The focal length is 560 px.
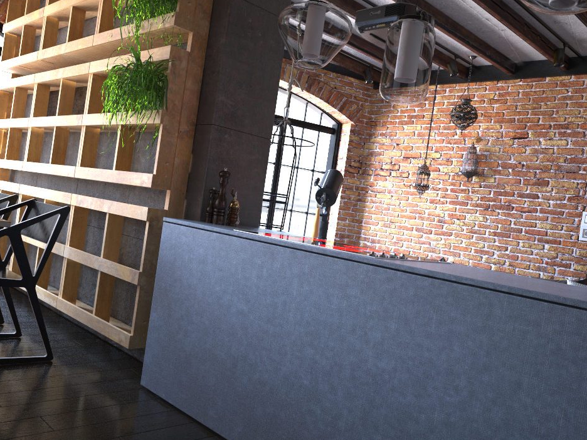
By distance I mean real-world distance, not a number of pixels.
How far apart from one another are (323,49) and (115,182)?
53.9 inches

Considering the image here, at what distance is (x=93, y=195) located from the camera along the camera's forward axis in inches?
147

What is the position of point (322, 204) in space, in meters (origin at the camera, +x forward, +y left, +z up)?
(5.38, -0.28, 0.15)

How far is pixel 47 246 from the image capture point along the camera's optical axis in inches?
112

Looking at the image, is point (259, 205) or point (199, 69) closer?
point (199, 69)

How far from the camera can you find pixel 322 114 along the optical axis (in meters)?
6.77

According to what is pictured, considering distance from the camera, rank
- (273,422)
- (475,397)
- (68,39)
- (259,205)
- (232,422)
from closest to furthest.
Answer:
(475,397)
(273,422)
(232,422)
(259,205)
(68,39)

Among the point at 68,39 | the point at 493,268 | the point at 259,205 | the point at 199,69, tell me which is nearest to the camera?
the point at 199,69

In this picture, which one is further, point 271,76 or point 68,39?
point 68,39

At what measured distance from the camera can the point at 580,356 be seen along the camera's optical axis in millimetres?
1335

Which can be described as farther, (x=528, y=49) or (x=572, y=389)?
(x=528, y=49)

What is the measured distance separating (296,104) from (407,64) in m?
42.9

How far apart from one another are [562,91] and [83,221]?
14.2 ft

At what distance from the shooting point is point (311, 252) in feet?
6.58

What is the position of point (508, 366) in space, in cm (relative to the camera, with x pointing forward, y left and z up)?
(145, -57, -39)

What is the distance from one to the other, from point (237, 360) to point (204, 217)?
90cm

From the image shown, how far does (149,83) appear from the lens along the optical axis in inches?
112

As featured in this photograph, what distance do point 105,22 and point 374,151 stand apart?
12.6 ft

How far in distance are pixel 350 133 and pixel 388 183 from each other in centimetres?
77

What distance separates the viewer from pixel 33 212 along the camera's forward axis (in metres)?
3.17

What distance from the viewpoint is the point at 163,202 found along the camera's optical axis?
311cm

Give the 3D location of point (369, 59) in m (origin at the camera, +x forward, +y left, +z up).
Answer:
(6.08, -0.83, 1.75)

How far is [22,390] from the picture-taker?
2.47 meters
